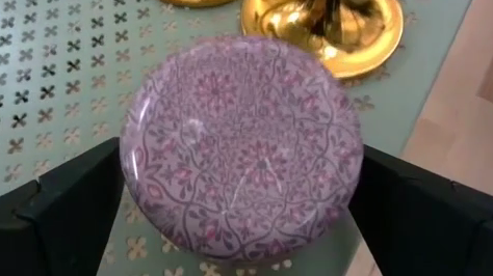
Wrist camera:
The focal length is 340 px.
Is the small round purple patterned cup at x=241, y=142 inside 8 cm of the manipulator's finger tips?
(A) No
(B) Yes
B
